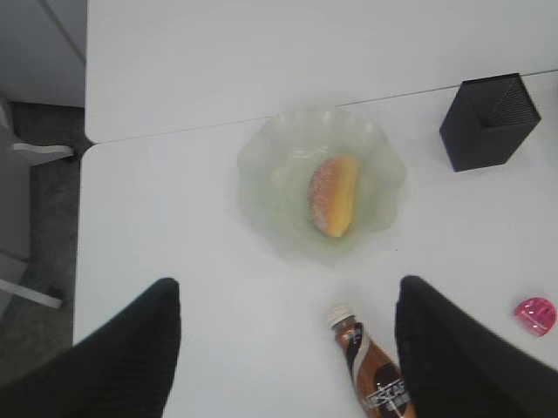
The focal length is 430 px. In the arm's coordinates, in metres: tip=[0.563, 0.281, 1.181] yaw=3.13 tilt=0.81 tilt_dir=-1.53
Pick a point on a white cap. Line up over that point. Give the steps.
White cap: pixel (340, 313)
Going straight down, the gripper lands at: (301, 376)
Gap right in the image ≈ 0.046 m
Gap up in the image ≈ 0.066 m
Image right, in the arm's axes = (cos(yaw), sin(yaw)) = (cos(3.13), sin(3.13)) = (-1.000, 0.012)
Image up, in the arm's axes = (-sin(yaw), cos(yaw)) = (-0.012, -1.000)
Move = gap right · image right + gap up · image up = 0.046 · (-1.000, 0.012) + 0.066 · (-0.012, -1.000) = (-0.047, -0.065) m
Goal = tip + move = (0.563, 0.281) + (-0.047, -0.065) = (0.516, 0.216) m
Distance to move = √((-0.047)² + (-0.065)²) = 0.080 m
Lined up before the move (within 0.02 m)? 0.080 ≥ 0.02, so no
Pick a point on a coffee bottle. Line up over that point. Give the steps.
Coffee bottle: pixel (378, 383)
Going straight down, the gripper lands at: (301, 376)
Gap right in the image ≈ 0.080 m
Gap up in the image ≈ -0.009 m
Image right, in the arm's axes = (cos(yaw), sin(yaw)) = (cos(3.13), sin(3.13)) = (-1.000, 0.012)
Image up, in the arm's axes = (-sin(yaw), cos(yaw)) = (-0.012, -1.000)
Move = gap right · image right + gap up · image up = 0.080 · (-1.000, 0.012) + (-0.009) · (-0.012, -1.000) = (-0.080, 0.010) m
Goal = tip + move = (0.563, 0.281) + (-0.080, 0.010) = (0.483, 0.291) m
Distance to move = √((-0.080)² + 0.010²) = 0.081 m
Lined up before the move (within 0.02 m)? 0.081 ≥ 0.02, so no
